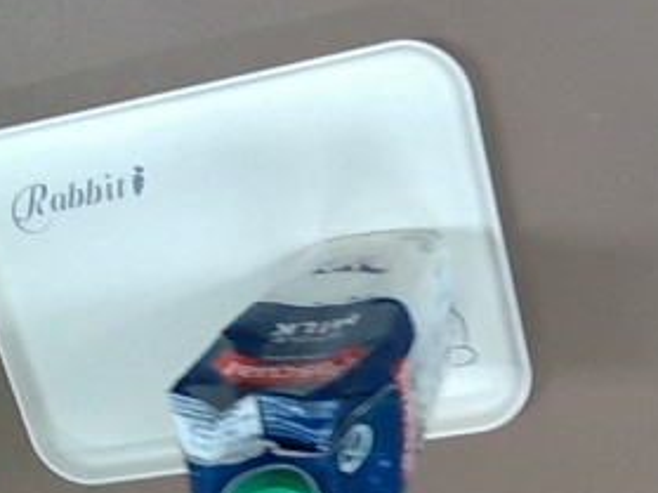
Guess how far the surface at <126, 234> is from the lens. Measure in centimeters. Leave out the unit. 53
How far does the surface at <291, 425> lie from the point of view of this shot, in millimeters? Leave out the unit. 306
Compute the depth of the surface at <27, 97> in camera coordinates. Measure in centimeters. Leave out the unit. 52
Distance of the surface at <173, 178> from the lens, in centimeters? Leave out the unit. 51
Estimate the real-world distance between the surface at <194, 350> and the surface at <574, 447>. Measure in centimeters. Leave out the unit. 22
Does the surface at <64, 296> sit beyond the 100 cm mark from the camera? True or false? false
